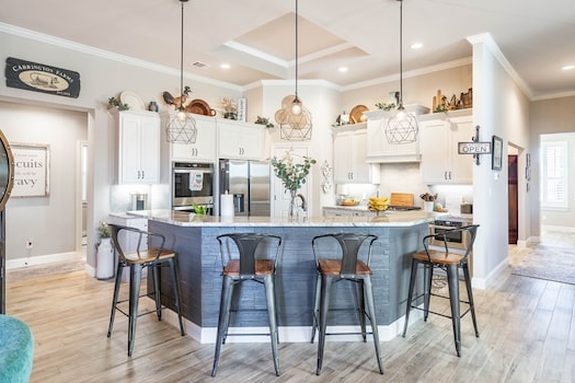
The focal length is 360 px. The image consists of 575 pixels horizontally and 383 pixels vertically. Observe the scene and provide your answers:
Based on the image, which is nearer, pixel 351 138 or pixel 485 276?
pixel 485 276

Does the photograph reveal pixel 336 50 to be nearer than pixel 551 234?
Yes

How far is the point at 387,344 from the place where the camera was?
9.66ft

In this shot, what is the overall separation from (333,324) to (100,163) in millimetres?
3874

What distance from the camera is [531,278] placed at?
192 inches

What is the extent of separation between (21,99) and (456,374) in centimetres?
534

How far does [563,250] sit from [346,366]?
6329mm

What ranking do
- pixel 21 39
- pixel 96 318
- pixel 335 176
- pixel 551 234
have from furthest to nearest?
pixel 551 234
pixel 335 176
pixel 21 39
pixel 96 318

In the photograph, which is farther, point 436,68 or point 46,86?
point 436,68

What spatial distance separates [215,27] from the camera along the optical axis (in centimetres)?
414

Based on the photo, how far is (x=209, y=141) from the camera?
5.51 metres

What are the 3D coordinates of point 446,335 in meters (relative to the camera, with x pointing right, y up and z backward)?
(1.37, -1.23, -3.10)

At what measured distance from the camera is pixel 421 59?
508 centimetres

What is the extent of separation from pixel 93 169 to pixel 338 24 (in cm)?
374

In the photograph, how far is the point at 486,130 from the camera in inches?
175

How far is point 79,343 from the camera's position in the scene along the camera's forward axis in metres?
2.99

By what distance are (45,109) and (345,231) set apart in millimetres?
5363

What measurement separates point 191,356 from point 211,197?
9.91ft

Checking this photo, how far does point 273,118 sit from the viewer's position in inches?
245

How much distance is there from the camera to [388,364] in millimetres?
2624

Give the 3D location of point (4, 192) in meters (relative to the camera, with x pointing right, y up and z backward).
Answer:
(-2.40, 0.00, -3.08)

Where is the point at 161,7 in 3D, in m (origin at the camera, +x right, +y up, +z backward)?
(-1.29, 1.90, -3.64)

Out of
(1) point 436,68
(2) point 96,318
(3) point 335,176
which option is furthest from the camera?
(3) point 335,176
